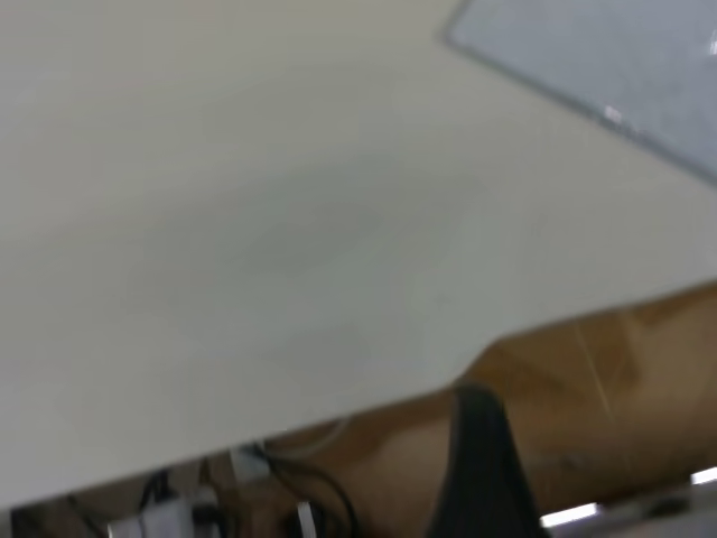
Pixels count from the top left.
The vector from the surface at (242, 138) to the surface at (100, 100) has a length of 0.113 m.
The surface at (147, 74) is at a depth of 0.528 m.
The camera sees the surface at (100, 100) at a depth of 0.523 m.
